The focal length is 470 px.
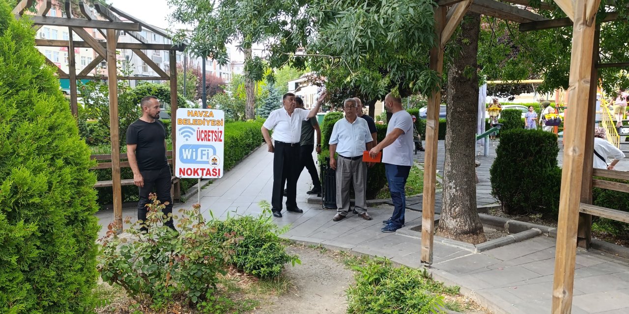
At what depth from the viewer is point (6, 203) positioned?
2.36m

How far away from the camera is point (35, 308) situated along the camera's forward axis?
2.52 meters

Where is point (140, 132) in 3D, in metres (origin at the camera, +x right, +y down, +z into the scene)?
(-2.19, -0.31, 5.91)

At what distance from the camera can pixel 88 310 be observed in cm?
286

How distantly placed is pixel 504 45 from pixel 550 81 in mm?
1263

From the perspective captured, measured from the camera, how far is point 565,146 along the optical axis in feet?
10.4

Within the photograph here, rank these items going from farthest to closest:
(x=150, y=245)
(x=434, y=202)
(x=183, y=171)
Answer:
(x=183, y=171) → (x=434, y=202) → (x=150, y=245)

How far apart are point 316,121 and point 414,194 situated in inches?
103

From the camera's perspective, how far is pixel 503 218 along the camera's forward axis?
6652mm

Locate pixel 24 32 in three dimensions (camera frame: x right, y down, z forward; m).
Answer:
(-1.65, -0.71, 2.66)

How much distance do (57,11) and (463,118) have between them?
42433 millimetres

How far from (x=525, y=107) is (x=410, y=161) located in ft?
91.0

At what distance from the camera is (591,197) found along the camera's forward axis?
5539 millimetres

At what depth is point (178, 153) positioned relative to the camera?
5836mm

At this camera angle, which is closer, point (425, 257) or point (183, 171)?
point (425, 257)

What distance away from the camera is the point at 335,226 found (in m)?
6.80

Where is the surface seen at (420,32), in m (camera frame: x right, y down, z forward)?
(0.94, -1.10, 4.14)

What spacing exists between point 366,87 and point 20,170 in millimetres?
3595

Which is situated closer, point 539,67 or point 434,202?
point 434,202

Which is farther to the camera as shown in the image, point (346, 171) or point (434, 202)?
point (346, 171)

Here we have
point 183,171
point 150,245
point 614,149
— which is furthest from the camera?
point 614,149

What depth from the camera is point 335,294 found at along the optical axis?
14.4 ft

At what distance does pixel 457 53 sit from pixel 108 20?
4798 millimetres
